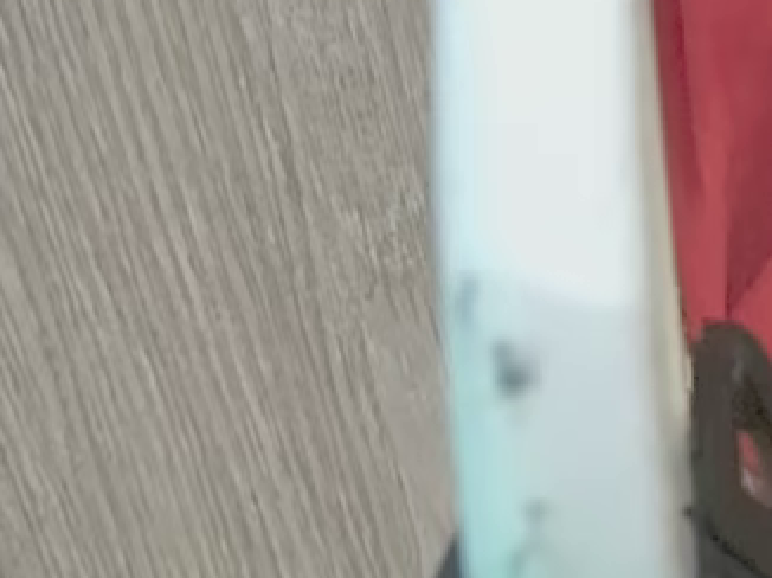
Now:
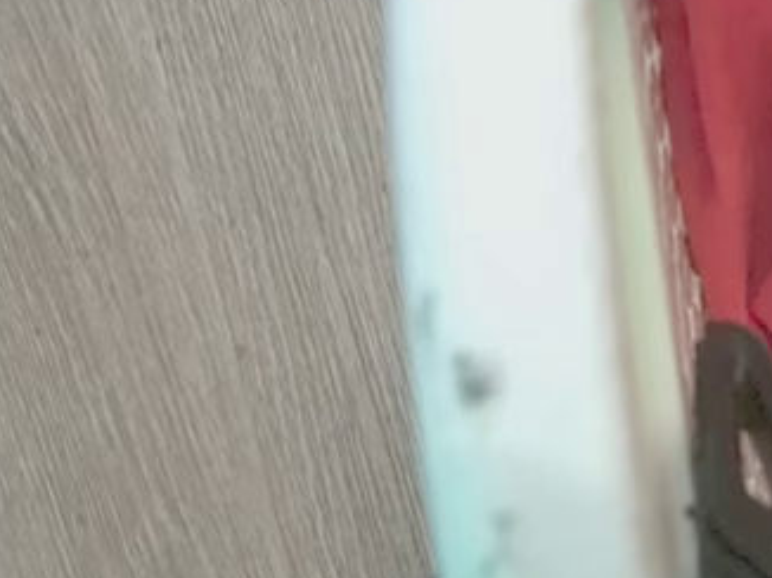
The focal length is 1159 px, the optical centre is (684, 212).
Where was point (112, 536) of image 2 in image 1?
out of view
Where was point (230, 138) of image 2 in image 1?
out of view
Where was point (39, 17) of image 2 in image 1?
out of view
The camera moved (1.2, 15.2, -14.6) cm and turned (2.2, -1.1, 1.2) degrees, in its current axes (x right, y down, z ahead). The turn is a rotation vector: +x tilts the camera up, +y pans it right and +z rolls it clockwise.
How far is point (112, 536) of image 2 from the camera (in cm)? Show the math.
Same point in image 1: out of view, so can't triangulate
Estimated depth ≈ 42.0 cm
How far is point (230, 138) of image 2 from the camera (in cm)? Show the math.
Same point in image 1: out of view, so can't triangulate
Estimated depth ≈ 39.8 cm
